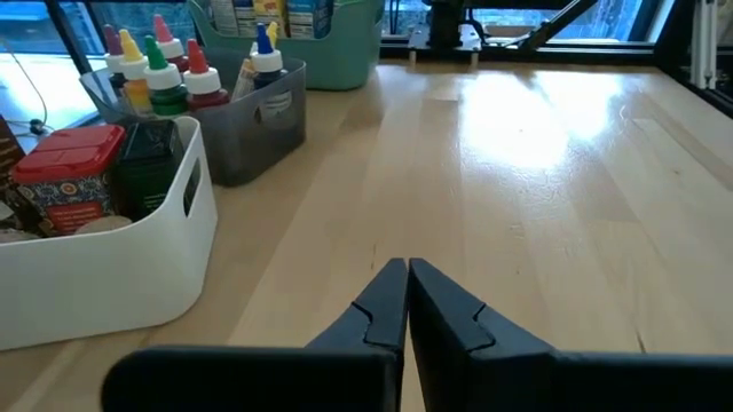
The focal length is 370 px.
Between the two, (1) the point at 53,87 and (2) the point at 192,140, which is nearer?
(2) the point at 192,140

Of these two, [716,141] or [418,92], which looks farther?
[418,92]

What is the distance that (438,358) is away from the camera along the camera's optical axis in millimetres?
72

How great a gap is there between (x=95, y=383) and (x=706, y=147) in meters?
0.570

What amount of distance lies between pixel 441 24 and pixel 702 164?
0.433m

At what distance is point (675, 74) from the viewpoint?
575 mm

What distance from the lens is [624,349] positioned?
8.28 inches

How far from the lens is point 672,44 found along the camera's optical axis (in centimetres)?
58.2

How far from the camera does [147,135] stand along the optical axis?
0.807 feet

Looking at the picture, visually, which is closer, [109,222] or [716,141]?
[109,222]

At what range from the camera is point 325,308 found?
9.36 inches

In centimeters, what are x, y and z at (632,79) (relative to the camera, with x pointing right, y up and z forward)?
(40.7, 20.2, 56.8)

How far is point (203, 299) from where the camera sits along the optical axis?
0.246 m

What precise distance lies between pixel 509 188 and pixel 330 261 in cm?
18.1

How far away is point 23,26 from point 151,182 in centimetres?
433.2

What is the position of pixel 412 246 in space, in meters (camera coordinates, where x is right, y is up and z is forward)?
(0.033, -0.028, 0.282)

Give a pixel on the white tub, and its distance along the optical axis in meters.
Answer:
(103, 258), 0.183 meters

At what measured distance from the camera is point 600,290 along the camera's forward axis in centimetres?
24.5
